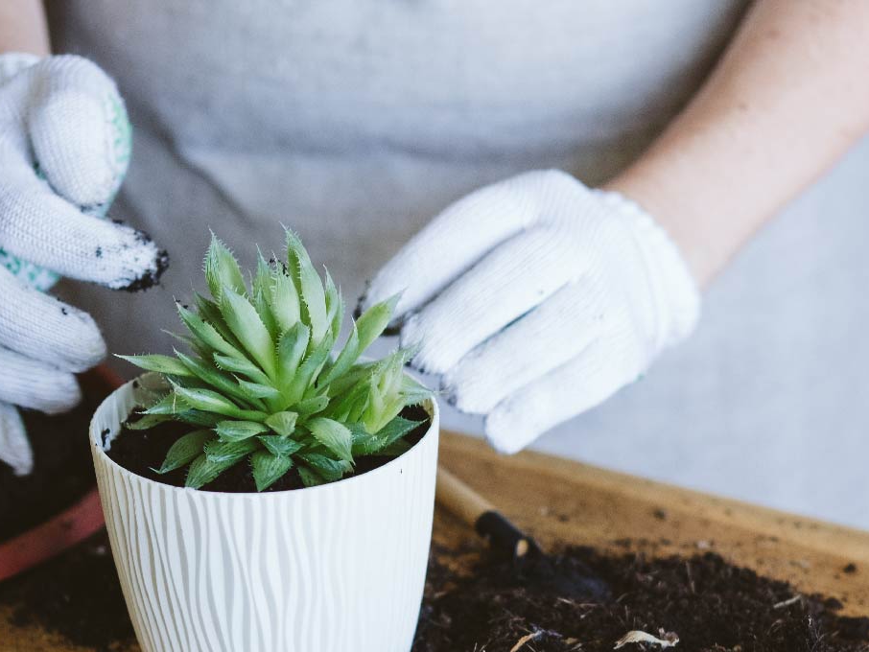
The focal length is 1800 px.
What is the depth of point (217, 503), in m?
0.660
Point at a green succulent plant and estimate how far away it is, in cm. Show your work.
Location: (279, 375)
Opposite edges: (124, 359), (420, 421)
Size in the image = √((420 - 124)² + (421 - 359)²) = 302 px
Physical size ≈ 11.4 cm
Distance from the camera = focal length · physical size / size in the image = 1800 · 11.4 / 302 = 67.9 cm
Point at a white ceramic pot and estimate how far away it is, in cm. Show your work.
Location: (270, 582)
Opposite edges: (112, 549), (419, 612)
Size in the image = √((419 - 112)² + (612 - 549)²) = 313 px
Physical size ≈ 12.1 cm
Distance from the camera = focal length · physical size / size in the image = 1800 · 12.1 / 313 = 69.6 cm
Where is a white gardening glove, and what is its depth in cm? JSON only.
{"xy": [17, 241], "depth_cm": 79.2}
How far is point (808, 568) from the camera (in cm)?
83.0
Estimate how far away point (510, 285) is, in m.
0.789
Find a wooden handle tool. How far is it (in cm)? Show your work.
Location: (482, 517)
Opposite edges: (438, 478), (537, 554)
Size in the image = √((537 - 438)² + (554 - 478)²) = 125 px
Physical size ≈ 5.9 cm
Distance from the camera = focal length · physical size / size in the image = 1800 · 5.9 / 125 = 85.0 cm
